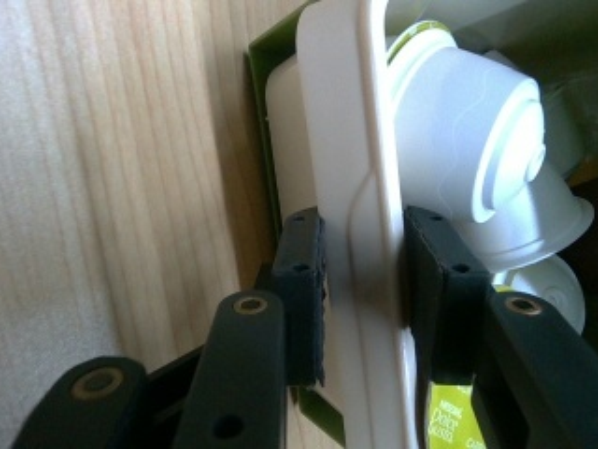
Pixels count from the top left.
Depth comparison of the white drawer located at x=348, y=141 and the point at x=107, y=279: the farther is the point at x=107, y=279.
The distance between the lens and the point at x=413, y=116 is 8.3 cm.
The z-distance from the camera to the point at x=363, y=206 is 7.9 cm.
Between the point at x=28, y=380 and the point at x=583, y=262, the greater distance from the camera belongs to the point at x=583, y=262.
